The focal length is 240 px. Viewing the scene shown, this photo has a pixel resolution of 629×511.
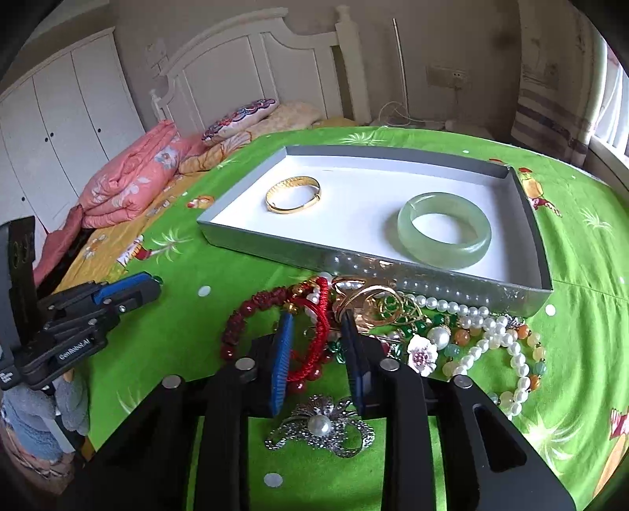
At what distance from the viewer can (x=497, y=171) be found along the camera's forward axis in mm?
197

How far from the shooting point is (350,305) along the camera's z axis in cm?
14.4

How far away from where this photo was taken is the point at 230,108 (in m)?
1.126

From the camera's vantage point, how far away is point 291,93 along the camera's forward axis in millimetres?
957

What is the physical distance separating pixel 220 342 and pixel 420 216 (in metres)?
0.189

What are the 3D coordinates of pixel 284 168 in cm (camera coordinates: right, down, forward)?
(-4.3, -12.2, 30.5)

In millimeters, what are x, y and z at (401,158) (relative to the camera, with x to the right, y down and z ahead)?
(99, -118, 253)

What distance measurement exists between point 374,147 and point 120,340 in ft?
1.149

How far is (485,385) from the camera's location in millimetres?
98

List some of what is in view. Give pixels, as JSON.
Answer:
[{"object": "white wardrobe", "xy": [59, 110]}]

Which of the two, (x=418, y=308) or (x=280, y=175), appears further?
(x=280, y=175)

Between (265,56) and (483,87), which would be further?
(265,56)

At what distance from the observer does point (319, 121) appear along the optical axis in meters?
0.959

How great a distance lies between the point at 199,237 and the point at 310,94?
101.1 centimetres

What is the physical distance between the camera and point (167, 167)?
2.979 ft

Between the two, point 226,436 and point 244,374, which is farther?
point 244,374

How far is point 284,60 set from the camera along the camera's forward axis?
0.829 meters

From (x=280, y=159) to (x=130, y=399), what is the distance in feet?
1.034
